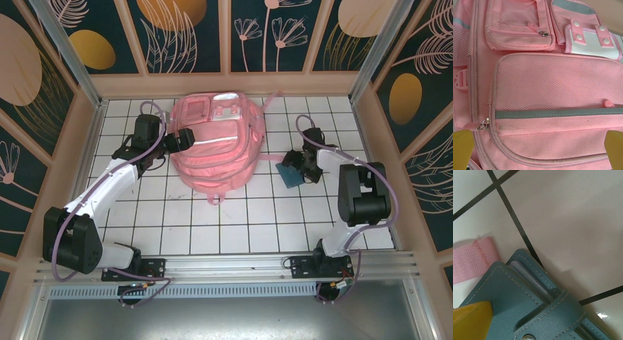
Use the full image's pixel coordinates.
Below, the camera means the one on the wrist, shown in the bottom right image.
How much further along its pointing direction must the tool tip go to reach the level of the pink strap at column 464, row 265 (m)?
Roughly 0.032 m

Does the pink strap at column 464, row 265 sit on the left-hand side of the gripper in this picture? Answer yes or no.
Yes

